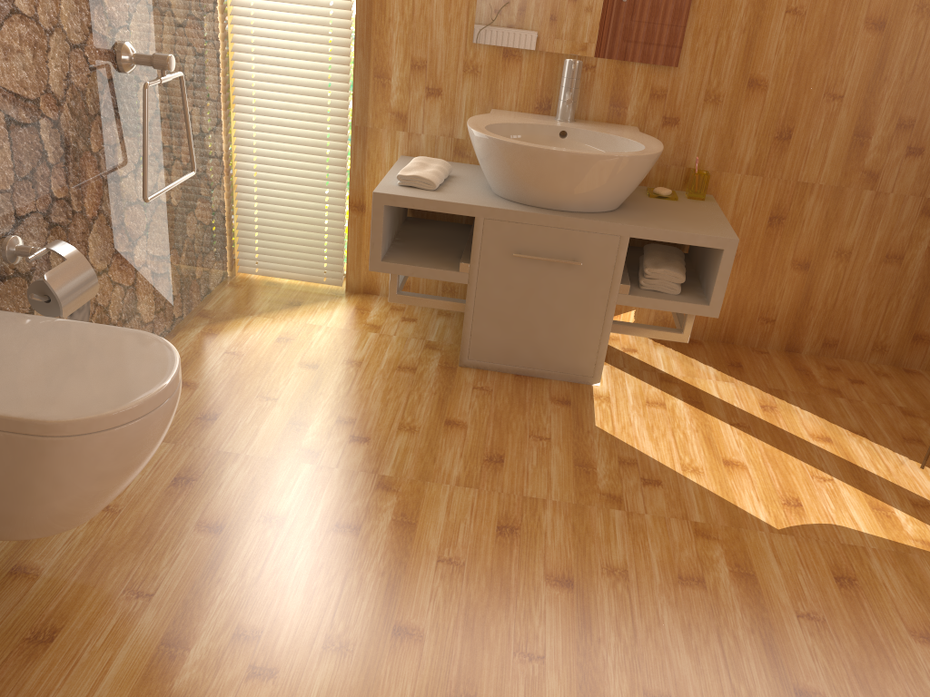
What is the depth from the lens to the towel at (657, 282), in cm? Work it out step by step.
Edges: (640, 263), (680, 293)
Real span across the line of sight ≈ 16.9 cm
Apparent span = √((680 − 640)² + (293 − 263)²) = 50 px
Focal length ≈ 810 px
Distance = focal length × real span / apparent span = 810 × 16.9 / 50 = 273.8 cm
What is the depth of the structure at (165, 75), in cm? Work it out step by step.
Edges: (125, 41), (157, 198)
Real span across the line of sight ≈ 44.1 cm
Apparent span = √((157 − 125)² + (198 − 41)²) = 160 px
Distance = focal length × real span / apparent span = 810 × 44.1 / 160 = 223.3 cm
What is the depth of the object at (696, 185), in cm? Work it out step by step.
Edges: (701, 170), (694, 199)
Real span across the line of sight ≈ 10.4 cm
Apparent span = √((701 − 694)² + (199 − 170)²) = 30 px
Distance = focal length × real span / apparent span = 810 × 10.4 / 30 = 280.8 cm
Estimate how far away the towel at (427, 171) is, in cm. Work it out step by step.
Edges: (401, 168), (447, 177)
Real span across the line of sight ≈ 15.4 cm
Apparent span = √((447 − 401)² + (177 − 168)²) = 47 px
Distance = focal length × real span / apparent span = 810 × 15.4 / 47 = 265.4 cm
